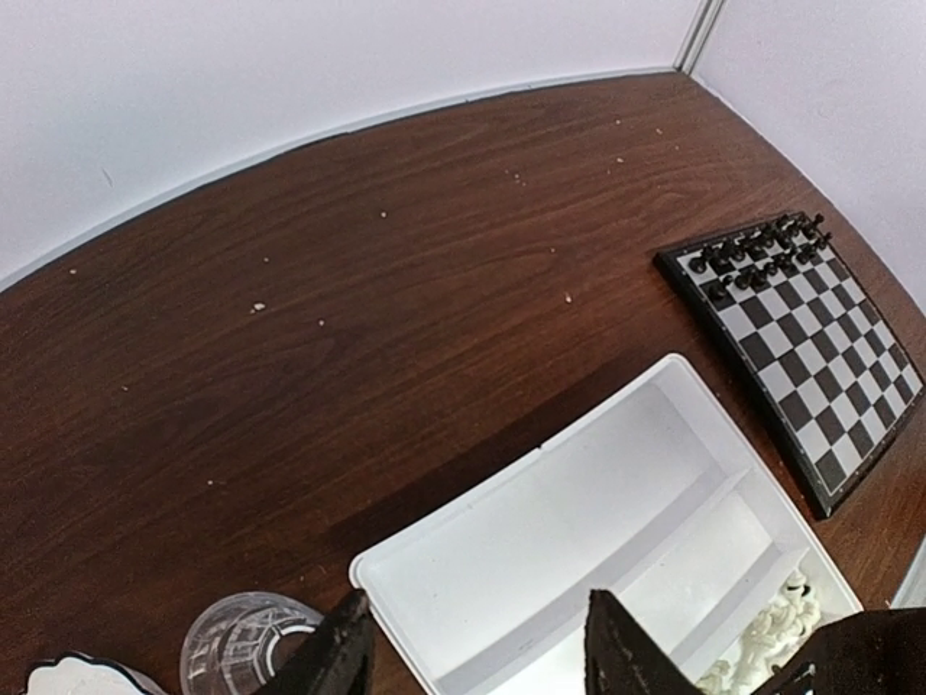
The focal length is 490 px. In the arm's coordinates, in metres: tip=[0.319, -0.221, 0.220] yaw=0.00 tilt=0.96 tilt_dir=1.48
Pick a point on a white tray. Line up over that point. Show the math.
White tray: pixel (647, 503)
Spot straight below the gripper: (437, 618)
Error right in the image ~ 0.146 m
Error up in the image ~ 0.076 m
Image right, in the arm's axes = (cos(yaw), sin(yaw)) = (cos(0.00), sin(0.00)) = (1.000, 0.000)
Image up, in the arm's axes = (-sin(yaw), cos(yaw)) = (0.000, 1.000)
Move = error right * image right + error up * image up = 0.146 * (1.000, 0.000) + 0.076 * (0.000, 1.000) = (0.146, 0.076) m
New position = tip + move = (0.319, -0.221) + (0.146, 0.076) = (0.465, -0.145) m
Distance to move = sqrt(0.146**2 + 0.076**2) = 0.165 m
Lined up already (within 0.02 m)? 0.165 >= 0.02, so no
